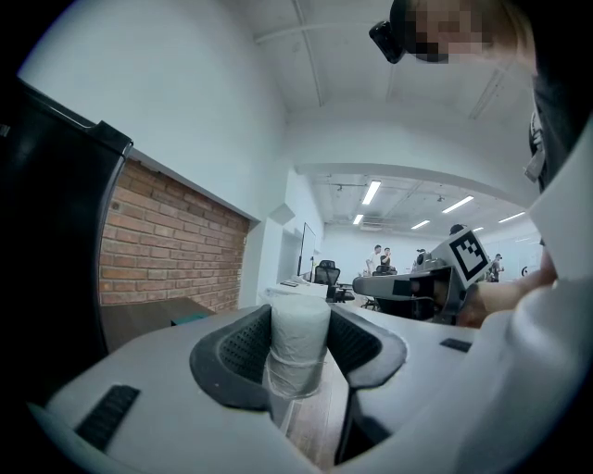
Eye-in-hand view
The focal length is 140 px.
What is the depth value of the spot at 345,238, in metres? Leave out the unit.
4.835
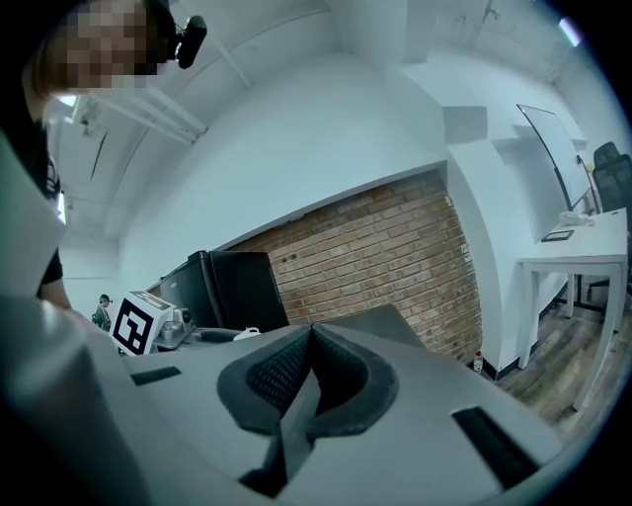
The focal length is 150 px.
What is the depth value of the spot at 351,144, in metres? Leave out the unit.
0.754
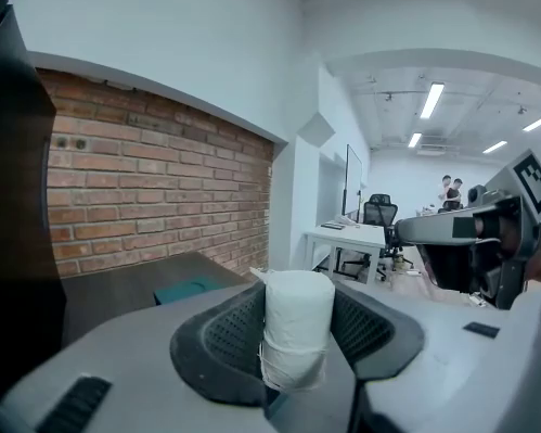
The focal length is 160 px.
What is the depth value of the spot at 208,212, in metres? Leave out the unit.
0.837
